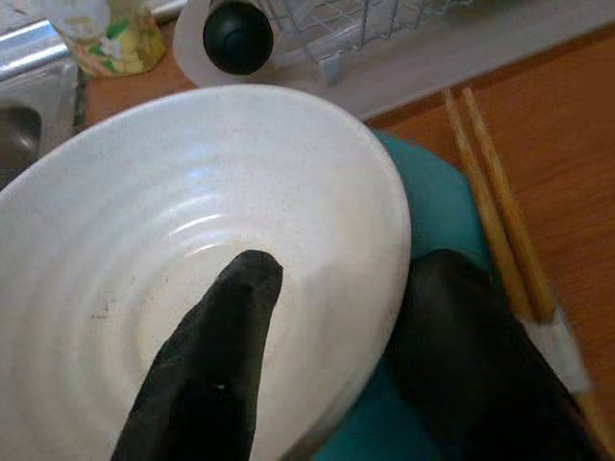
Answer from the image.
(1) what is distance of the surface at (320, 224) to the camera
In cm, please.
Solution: Somewhere near 14.4 cm.
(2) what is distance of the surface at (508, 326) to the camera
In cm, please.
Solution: About 6.7 cm.
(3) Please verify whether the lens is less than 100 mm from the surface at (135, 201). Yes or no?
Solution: No.
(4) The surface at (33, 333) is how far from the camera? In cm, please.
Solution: It's roughly 14.1 cm from the lens.
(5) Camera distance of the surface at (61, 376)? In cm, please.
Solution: It's roughly 13.7 cm from the lens.
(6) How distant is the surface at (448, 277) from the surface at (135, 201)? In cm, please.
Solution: Approximately 14.6 cm.
